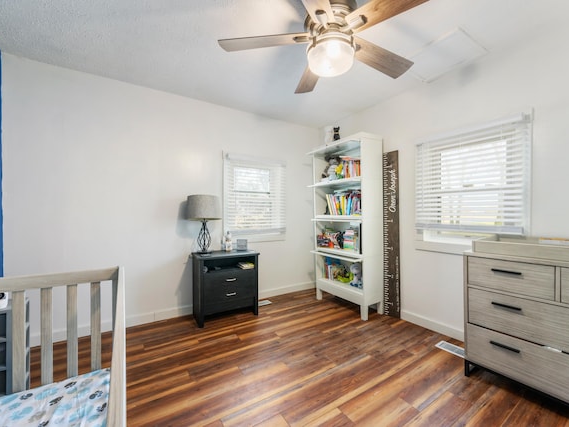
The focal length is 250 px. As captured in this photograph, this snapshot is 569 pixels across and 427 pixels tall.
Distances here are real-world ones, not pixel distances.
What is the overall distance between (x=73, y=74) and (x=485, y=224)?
3989 mm

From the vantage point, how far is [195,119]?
3046 mm

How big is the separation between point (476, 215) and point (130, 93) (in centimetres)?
356

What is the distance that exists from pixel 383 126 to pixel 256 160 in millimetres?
1642

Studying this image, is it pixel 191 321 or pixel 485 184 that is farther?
pixel 191 321

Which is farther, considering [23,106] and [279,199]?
[279,199]

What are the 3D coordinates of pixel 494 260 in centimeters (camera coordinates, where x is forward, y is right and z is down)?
(166, 142, 32)

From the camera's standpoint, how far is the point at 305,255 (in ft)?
12.8

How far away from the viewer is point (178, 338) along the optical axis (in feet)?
8.01

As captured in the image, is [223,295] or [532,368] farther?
[223,295]

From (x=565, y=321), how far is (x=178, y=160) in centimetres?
343

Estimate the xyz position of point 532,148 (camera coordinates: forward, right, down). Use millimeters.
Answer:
(1871, 1903, -498)

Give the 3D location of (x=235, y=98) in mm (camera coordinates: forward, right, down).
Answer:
(2974, -560, -1335)

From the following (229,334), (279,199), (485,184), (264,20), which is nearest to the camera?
(264,20)

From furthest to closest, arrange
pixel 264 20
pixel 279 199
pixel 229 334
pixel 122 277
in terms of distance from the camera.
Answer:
1. pixel 279 199
2. pixel 229 334
3. pixel 264 20
4. pixel 122 277

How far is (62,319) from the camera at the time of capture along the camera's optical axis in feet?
7.94

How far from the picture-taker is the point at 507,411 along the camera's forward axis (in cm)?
145

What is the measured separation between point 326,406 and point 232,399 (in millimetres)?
593

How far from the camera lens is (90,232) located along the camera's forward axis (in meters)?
2.54

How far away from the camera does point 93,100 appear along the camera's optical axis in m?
2.56

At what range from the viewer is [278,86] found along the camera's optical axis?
8.74 ft

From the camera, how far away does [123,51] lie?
2154mm

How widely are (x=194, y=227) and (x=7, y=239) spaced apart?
151 cm
